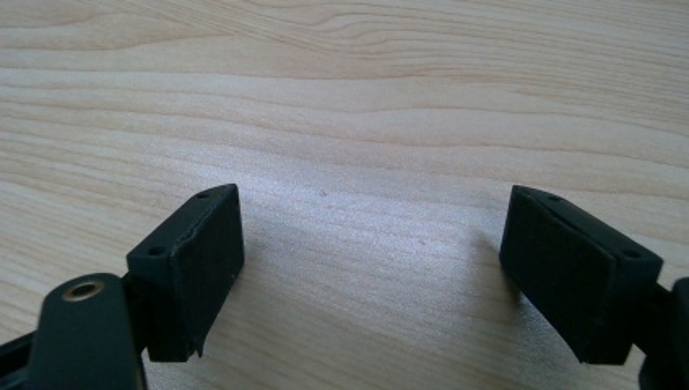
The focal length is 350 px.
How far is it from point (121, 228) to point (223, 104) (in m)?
0.05

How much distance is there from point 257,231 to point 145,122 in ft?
0.20

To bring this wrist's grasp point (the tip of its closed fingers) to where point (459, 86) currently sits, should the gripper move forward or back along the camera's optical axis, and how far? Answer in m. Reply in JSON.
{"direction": "forward", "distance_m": 0.021}

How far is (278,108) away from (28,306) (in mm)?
94

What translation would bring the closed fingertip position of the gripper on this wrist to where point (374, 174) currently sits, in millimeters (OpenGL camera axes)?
(1, 13, -3)

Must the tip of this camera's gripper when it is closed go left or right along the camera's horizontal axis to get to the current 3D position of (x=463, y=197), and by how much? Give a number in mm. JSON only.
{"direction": "right", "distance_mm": 29}

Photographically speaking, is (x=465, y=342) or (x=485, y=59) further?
(x=485, y=59)

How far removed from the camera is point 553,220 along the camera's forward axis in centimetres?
7.2

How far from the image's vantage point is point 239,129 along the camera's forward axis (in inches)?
4.88

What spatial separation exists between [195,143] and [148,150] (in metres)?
0.02

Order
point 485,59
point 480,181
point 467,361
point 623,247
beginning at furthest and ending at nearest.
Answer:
point 485,59
point 480,181
point 467,361
point 623,247

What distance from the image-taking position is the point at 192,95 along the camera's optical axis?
0.13 meters

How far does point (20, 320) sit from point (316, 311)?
0.08m

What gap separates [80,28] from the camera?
14.9cm

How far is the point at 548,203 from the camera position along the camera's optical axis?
7.7 cm

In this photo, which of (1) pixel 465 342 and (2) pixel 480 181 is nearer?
(1) pixel 465 342

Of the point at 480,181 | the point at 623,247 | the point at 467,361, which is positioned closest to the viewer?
the point at 623,247

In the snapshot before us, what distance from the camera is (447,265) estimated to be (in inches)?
3.97

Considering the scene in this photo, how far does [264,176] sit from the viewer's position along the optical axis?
11.5 cm

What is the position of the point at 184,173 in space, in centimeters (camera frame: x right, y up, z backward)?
(-5.2, 0.7, -11.5)

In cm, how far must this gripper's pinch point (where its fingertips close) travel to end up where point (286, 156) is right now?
3.4

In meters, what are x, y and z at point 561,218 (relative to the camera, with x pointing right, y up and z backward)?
(0.044, -0.005, -0.071)

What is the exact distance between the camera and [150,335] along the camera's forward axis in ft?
0.20

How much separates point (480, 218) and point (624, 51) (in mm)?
105

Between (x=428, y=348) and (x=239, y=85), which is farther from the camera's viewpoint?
(x=239, y=85)

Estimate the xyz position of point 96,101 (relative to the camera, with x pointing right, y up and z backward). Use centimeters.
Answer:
(-9.2, 3.5, -13.0)

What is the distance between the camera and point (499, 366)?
0.09 meters
